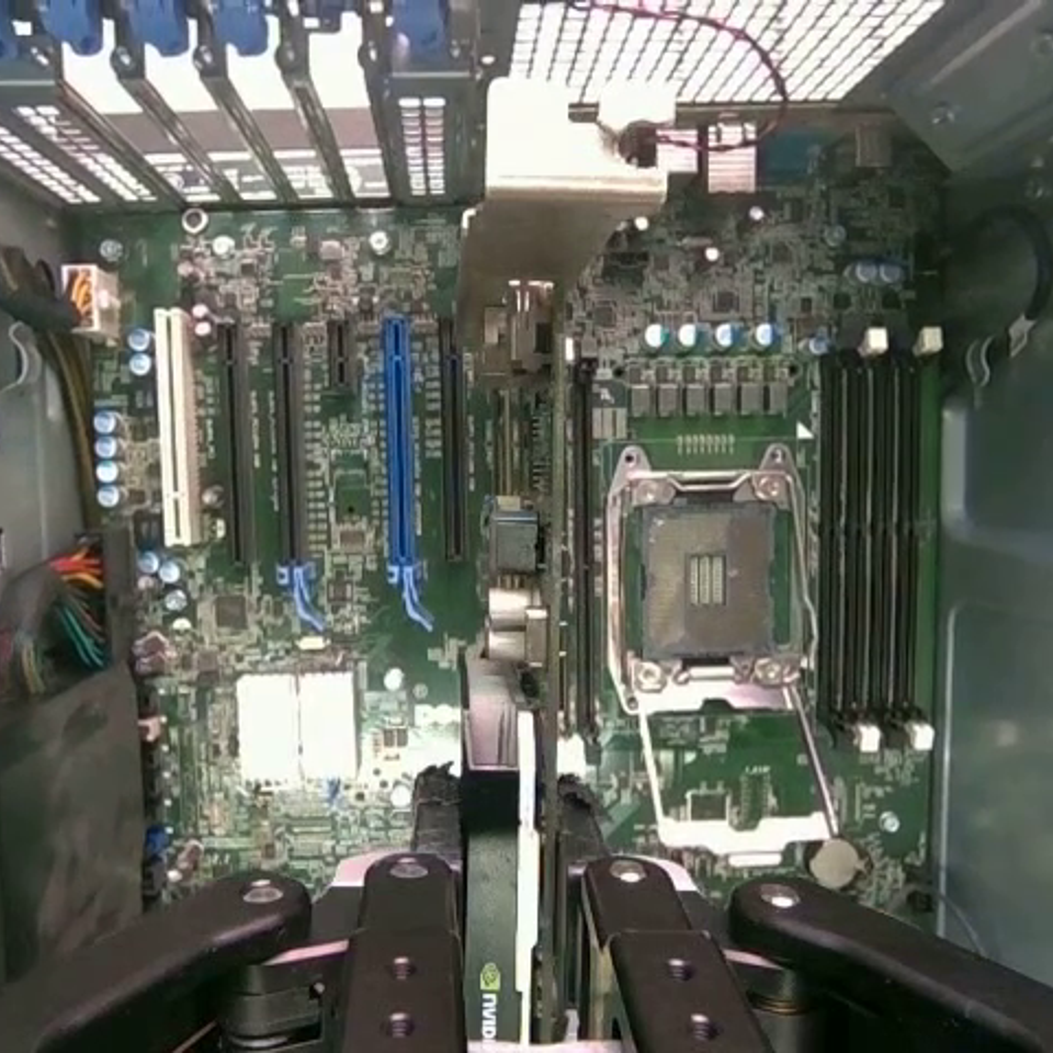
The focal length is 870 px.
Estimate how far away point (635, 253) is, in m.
0.317
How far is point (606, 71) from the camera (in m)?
0.258
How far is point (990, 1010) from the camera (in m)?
0.078
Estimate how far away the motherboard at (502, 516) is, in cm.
33.3
